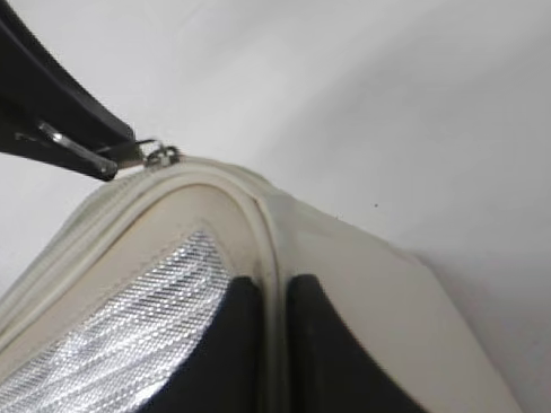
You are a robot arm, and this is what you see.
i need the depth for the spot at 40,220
38.8 cm

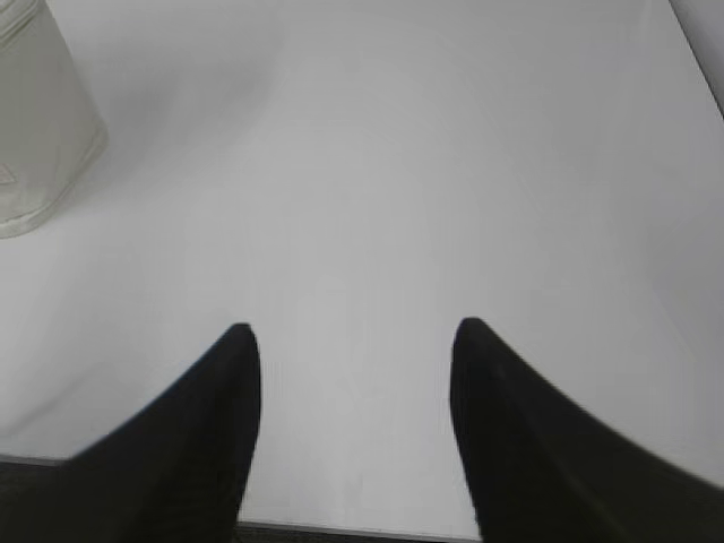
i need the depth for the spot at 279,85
51.2 cm

